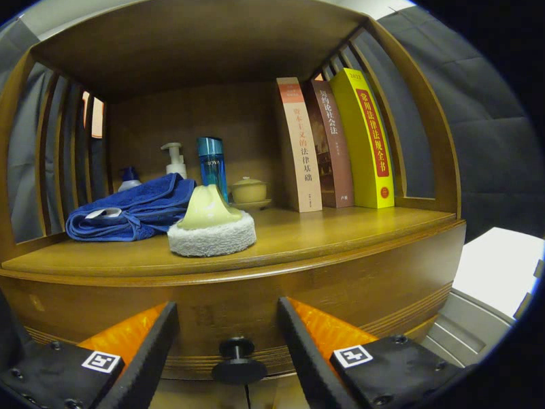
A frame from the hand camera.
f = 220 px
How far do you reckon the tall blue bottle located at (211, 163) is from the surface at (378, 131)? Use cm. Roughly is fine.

Around 34 centimetres.

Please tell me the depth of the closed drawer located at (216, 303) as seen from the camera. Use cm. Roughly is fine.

It's roughly 14 centimetres from the lens.

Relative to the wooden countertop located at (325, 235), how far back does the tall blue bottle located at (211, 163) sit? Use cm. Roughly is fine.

Roughly 25 centimetres.

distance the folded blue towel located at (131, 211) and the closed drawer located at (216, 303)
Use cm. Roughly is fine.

Estimated: 20 centimetres.

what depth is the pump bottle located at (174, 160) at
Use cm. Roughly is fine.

Around 47 centimetres.

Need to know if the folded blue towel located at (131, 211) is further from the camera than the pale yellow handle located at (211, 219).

Yes.

